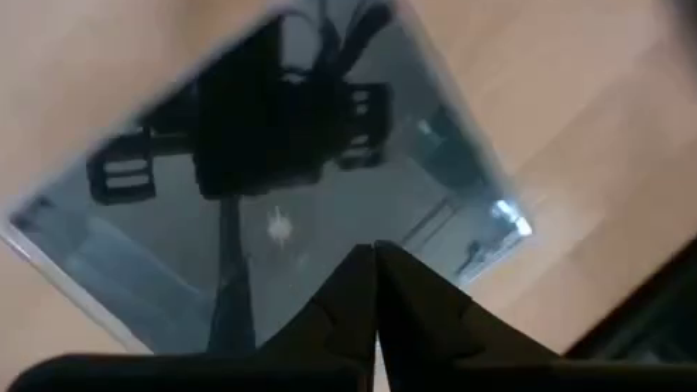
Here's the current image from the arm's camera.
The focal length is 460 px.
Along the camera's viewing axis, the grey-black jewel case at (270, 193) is 6.5 in out.
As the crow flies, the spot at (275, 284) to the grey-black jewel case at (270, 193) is 1.5 in.
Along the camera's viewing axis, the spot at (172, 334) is 6.8 in out.
